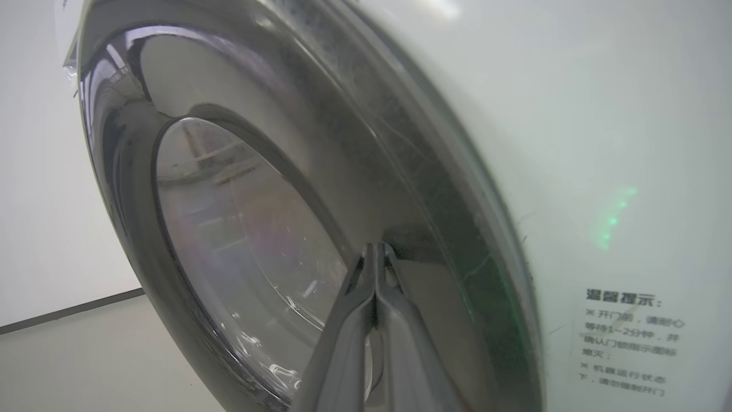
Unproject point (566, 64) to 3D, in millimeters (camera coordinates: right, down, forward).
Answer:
(66, -45, 88)

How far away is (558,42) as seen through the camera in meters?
0.087

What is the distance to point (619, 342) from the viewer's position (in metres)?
0.107

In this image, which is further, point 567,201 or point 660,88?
point 567,201

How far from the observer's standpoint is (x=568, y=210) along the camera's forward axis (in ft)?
0.337

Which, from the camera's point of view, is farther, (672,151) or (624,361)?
(624,361)

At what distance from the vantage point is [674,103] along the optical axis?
0.250 ft

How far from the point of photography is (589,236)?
0.101 m

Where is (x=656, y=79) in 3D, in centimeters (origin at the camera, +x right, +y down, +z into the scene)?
(8.5, -3.6, 7.7)

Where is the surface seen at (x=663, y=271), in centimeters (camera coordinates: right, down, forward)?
(10.2, 2.3, 9.1)

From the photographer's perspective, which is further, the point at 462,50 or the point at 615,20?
the point at 462,50

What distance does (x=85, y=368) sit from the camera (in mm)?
986

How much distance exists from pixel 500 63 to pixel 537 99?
1.8 centimetres

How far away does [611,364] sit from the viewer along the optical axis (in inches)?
4.38

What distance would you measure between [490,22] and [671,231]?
92 millimetres

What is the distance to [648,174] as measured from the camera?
0.085 metres

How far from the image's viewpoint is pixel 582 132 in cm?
9.2

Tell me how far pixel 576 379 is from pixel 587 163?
0.100 meters

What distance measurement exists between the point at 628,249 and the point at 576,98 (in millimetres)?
56

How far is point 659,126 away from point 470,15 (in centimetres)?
7.0

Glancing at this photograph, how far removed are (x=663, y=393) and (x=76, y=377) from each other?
60.24 inches
